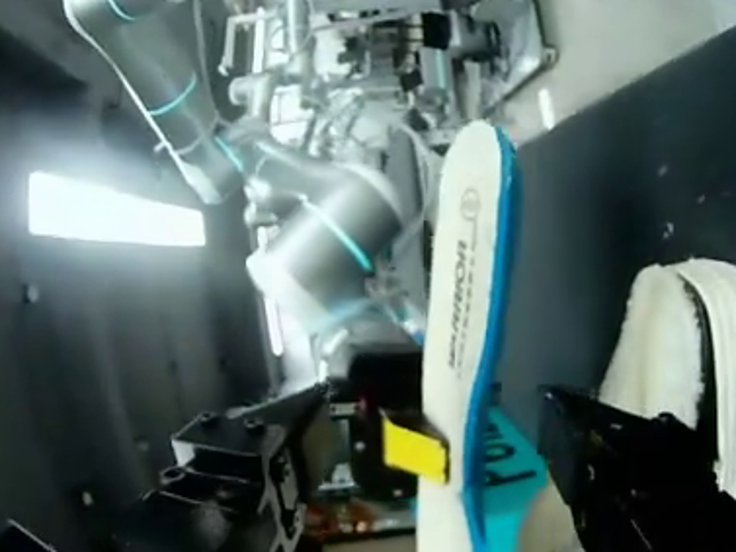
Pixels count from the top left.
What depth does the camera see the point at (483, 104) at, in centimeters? Approximately 243.4 cm
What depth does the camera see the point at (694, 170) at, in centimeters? Approximately 17.8 cm
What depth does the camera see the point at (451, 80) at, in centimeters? Approximately 296.3 cm
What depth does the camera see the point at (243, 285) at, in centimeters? Approximately 570.5 cm
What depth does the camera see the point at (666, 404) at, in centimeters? Approximately 16.1 cm
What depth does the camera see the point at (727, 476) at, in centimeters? Approximately 13.5 cm
